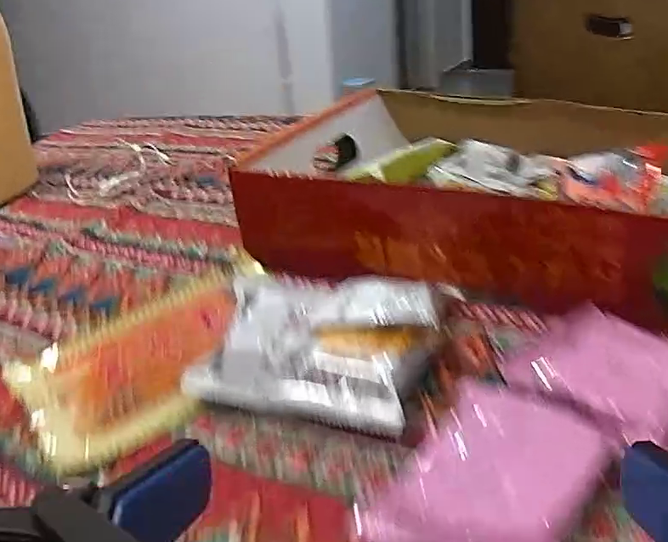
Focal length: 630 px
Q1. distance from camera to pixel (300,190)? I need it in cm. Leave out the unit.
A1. 37.2

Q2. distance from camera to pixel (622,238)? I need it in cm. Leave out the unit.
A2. 29.3

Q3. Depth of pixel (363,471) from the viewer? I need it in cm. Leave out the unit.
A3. 25.0

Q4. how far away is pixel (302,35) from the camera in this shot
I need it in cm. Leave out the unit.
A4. 284.0

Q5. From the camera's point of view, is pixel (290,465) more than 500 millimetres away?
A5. No.

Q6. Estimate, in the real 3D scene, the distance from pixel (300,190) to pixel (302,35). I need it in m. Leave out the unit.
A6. 2.690

